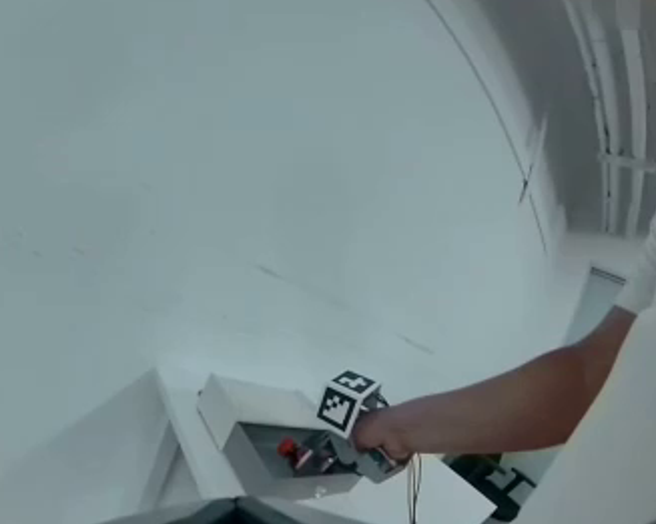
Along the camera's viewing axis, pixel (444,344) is 1.349m out.
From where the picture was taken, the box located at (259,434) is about 0.455m away.
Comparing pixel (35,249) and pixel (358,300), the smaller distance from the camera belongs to pixel (35,249).
